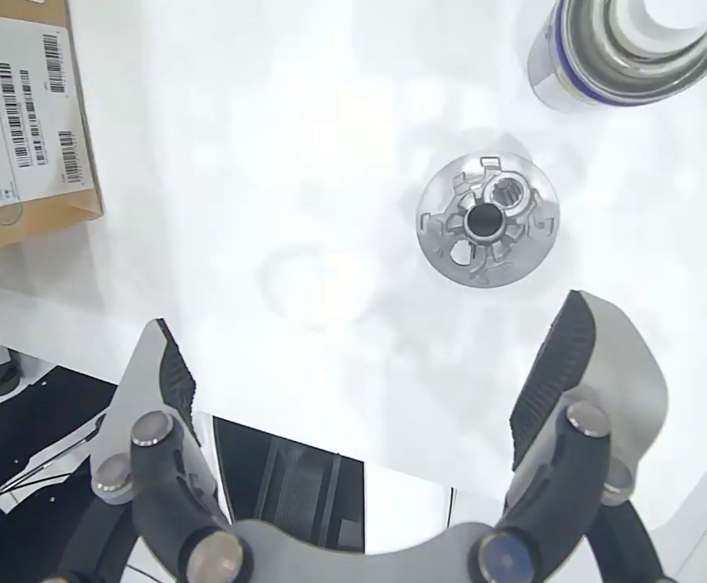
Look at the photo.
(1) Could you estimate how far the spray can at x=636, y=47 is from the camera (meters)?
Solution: around 0.086 m
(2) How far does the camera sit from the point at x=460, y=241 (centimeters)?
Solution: around 16.8 cm
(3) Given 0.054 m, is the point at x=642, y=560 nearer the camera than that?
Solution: no
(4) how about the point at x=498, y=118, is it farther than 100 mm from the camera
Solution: yes
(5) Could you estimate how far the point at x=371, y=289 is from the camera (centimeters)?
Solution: around 25.3 cm
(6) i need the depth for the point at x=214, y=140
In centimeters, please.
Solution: around 24.5 cm
